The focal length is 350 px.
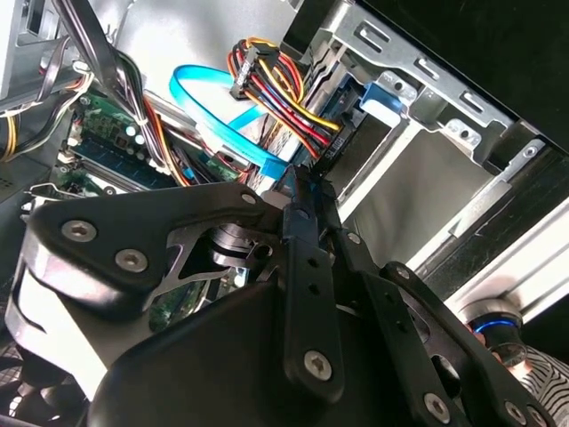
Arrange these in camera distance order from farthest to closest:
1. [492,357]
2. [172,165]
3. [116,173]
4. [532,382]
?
[532,382], [116,173], [172,165], [492,357]

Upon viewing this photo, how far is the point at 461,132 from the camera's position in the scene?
0.145 meters

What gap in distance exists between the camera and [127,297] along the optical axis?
6.6 centimetres

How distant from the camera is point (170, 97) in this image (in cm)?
29.9

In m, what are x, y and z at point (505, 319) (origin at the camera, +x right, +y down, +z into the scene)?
(0.247, 0.120, 0.387)

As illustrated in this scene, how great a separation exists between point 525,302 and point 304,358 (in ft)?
1.463

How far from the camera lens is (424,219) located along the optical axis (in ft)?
0.705

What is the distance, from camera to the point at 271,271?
0.096 m

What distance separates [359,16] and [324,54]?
0.380 feet

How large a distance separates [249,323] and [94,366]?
0.029 meters

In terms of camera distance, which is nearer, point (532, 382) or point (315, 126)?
point (315, 126)

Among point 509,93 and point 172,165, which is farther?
point 172,165

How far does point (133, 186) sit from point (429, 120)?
24.2 cm

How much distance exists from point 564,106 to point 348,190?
0.283 ft

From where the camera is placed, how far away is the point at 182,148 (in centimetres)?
25.4

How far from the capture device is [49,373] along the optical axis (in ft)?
1.034

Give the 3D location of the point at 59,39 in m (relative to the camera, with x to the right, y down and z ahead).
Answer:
(-0.139, -0.107, 0.217)

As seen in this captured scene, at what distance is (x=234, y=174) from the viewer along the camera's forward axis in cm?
26.9

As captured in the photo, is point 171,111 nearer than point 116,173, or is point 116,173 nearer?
point 116,173

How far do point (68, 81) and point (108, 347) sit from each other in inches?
9.82

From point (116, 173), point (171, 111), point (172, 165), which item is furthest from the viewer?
point (171, 111)

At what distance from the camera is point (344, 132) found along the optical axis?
147 millimetres

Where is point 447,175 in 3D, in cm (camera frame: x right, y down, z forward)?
(9.8, -2.2, 20.9)
